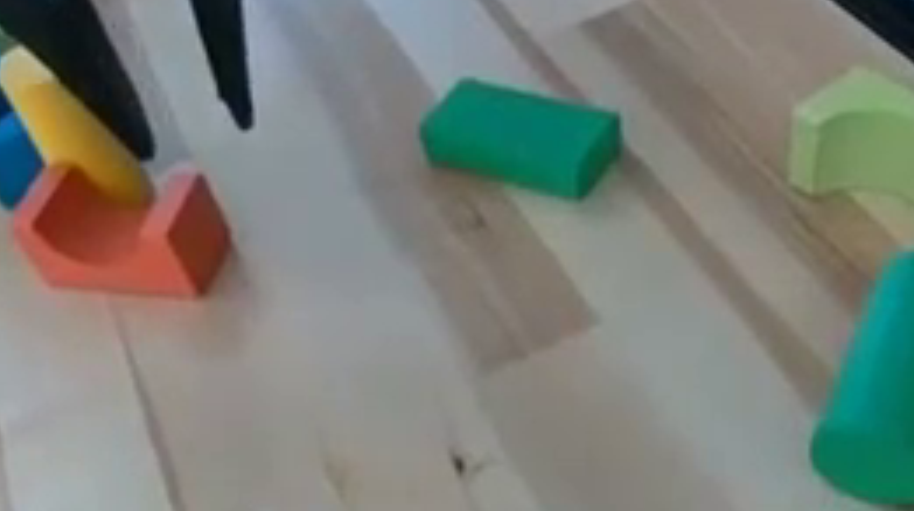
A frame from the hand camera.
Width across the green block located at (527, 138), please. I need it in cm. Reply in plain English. To grasp the green block located at (527, 138), the gripper must open about 3.1 centimeters.
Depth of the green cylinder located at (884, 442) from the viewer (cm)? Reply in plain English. The depth of the green cylinder located at (884, 442) is 25.9 centimeters.
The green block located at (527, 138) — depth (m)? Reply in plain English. The range from the camera to the green block located at (527, 138) is 0.363 meters.
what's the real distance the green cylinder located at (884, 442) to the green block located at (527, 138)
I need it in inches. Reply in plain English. Measured in 3D, the distance from the green cylinder located at (884, 442) to the green block located at (527, 138) is 6.2 inches.
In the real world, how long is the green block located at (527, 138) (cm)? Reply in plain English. At its longest, the green block located at (527, 138) measures roughly 6.2 centimeters.
